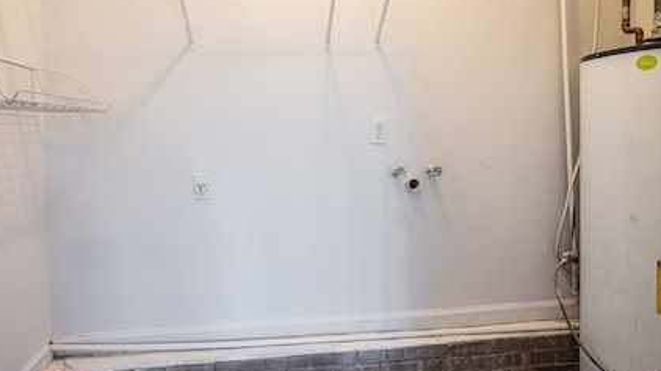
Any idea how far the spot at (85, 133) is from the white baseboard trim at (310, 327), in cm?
roughly 108cm
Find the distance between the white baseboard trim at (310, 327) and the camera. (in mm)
roughly 1484mm
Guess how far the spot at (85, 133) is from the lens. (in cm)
roughly 143cm
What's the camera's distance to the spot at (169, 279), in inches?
roughly 57in
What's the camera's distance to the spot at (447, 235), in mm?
roughly 1536mm
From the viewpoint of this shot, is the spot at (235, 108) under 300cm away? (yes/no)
yes
